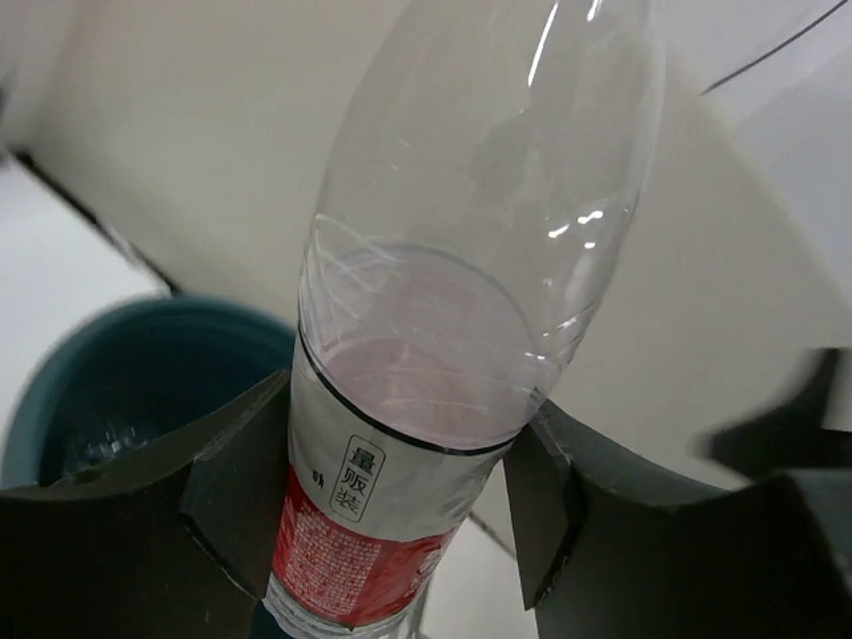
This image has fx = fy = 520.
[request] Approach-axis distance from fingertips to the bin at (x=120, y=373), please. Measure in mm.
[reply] ~107 mm.
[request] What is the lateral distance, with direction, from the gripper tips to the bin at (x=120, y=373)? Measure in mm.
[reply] Left: 189 mm.
